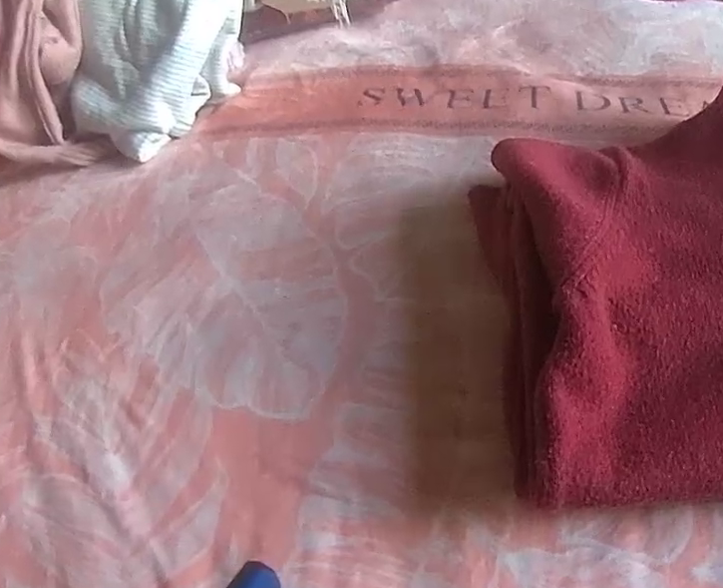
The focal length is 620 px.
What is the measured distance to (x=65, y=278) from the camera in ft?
1.70

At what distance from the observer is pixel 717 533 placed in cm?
24.4

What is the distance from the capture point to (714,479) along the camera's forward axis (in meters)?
0.25

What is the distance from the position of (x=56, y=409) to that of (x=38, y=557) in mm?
113

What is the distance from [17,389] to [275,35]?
550mm

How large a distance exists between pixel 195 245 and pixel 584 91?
383 millimetres

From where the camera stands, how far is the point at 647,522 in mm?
259

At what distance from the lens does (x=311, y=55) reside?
28.00 inches

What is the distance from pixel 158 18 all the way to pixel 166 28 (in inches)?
0.80

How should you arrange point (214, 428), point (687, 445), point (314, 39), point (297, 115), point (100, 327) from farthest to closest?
point (314, 39) → point (297, 115) → point (100, 327) → point (214, 428) → point (687, 445)

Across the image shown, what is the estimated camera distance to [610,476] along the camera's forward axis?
25.2cm

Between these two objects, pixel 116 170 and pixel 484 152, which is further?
pixel 116 170

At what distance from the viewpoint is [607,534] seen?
0.26 meters

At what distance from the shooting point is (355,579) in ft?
0.92

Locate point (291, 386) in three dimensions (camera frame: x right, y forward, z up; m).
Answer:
(-0.043, 0.371, -0.055)

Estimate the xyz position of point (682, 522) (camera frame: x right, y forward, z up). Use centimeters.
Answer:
(15.4, 25.4, -11.1)

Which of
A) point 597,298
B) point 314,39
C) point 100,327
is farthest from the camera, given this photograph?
point 314,39

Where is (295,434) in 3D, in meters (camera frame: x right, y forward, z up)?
(-0.039, 0.346, -0.079)

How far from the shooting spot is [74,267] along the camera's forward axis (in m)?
0.53

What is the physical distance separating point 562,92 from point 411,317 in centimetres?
31.3

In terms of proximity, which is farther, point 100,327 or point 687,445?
point 100,327

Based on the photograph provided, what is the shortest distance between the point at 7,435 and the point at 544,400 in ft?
1.28

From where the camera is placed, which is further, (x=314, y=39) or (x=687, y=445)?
(x=314, y=39)
